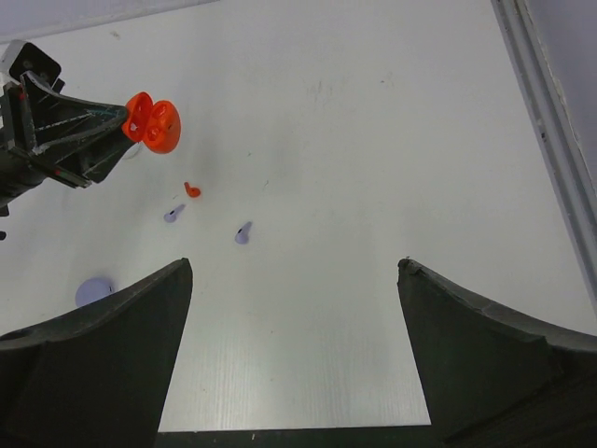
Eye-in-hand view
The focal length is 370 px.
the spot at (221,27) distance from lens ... 25.2 inches
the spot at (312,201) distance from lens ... 19.4 inches
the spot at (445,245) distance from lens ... 17.5 inches
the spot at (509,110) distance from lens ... 19.3 inches
